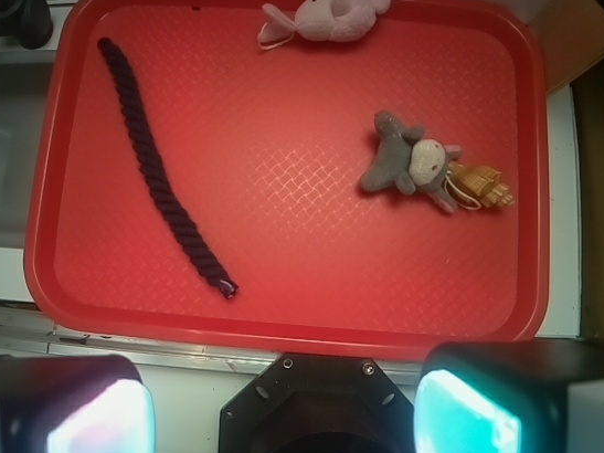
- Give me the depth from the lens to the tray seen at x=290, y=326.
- about 0.28 m
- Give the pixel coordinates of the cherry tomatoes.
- no cherry tomatoes visible
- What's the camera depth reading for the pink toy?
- about 0.29 m
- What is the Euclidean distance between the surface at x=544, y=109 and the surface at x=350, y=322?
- about 0.25 m
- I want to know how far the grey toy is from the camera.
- about 0.28 m
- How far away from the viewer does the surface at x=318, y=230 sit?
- about 0.30 m
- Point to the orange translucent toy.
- no orange translucent toy in this image
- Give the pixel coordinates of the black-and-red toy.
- not in the image
